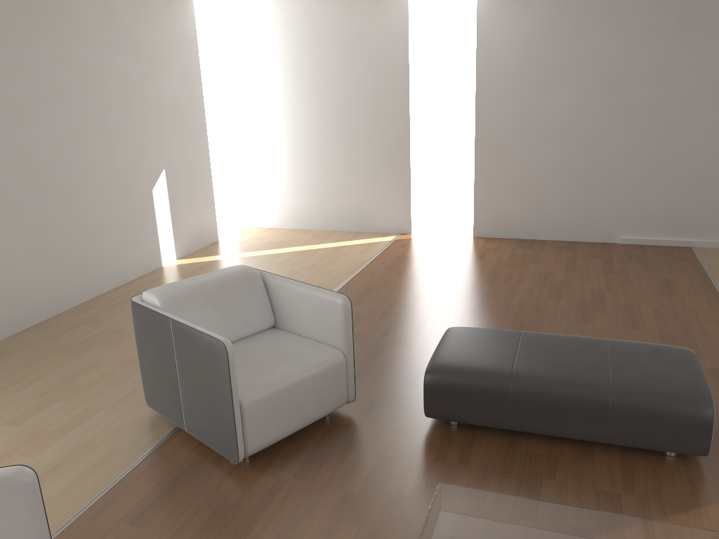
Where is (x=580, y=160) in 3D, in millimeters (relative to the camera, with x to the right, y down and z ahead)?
(2231, -1103, 6292)

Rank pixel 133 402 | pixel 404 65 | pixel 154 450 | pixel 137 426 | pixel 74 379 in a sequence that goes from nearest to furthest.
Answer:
pixel 154 450 < pixel 137 426 < pixel 133 402 < pixel 74 379 < pixel 404 65

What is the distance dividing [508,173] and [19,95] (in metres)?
4.54

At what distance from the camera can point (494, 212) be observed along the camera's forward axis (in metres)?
6.73

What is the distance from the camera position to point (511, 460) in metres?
2.86

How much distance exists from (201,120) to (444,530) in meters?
5.63

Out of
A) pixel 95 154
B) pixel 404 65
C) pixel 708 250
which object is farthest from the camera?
pixel 404 65

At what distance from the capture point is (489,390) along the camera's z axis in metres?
2.95

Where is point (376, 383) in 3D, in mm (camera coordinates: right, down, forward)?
(96, 666, 3633)

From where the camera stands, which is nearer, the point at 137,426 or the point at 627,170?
the point at 137,426

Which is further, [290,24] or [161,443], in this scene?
[290,24]

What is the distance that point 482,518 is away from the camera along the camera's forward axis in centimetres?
205

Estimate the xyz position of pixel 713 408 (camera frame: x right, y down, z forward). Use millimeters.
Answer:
(1514, 594, 2666)

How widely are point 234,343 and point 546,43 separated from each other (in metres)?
4.53

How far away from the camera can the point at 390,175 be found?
6.99m

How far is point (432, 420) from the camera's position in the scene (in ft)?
10.6

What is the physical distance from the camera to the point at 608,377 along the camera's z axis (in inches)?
113

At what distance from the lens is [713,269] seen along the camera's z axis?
17.8ft

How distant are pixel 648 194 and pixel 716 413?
3504mm

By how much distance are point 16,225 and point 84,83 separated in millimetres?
1339

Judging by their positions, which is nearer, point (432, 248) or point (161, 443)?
point (161, 443)

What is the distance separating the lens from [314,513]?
2.56 metres

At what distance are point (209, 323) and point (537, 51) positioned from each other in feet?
14.9
